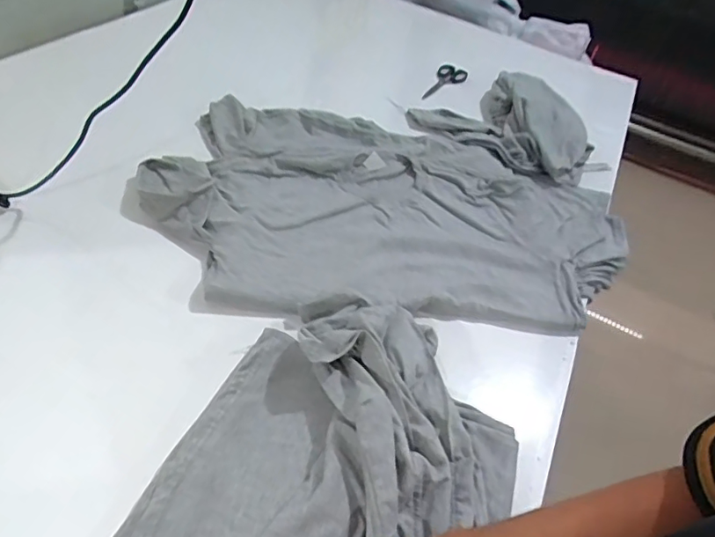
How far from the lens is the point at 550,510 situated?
1.382ft

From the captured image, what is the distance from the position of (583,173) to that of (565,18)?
0.70 m

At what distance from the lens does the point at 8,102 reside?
985 millimetres

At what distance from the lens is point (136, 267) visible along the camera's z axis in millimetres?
758

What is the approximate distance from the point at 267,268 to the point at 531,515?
0.48 m

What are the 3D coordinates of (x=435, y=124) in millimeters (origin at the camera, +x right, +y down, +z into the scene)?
(171, -315, 1134)

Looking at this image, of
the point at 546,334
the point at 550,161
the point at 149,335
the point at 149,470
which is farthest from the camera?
the point at 550,161

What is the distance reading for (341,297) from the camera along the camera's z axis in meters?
0.71

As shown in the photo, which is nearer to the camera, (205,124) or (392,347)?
(392,347)

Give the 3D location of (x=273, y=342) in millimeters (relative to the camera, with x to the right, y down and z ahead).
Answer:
(-108, 94, 666)

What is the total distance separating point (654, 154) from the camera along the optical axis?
2145mm

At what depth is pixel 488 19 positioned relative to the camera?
172.5 cm

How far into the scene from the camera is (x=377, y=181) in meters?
0.93

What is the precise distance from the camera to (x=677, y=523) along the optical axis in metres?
0.39

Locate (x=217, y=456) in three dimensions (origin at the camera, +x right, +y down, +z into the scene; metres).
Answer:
(-0.152, 0.205, 0.565)

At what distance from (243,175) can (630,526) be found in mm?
737

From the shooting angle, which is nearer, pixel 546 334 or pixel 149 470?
pixel 149 470

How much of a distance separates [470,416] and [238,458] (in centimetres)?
27.5

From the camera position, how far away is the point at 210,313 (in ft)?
2.32

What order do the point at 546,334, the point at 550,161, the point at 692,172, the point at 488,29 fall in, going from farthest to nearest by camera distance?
the point at 692,172
the point at 488,29
the point at 550,161
the point at 546,334

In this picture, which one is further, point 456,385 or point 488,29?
point 488,29

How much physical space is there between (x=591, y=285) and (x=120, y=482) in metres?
0.72

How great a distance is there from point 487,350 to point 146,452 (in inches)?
18.81
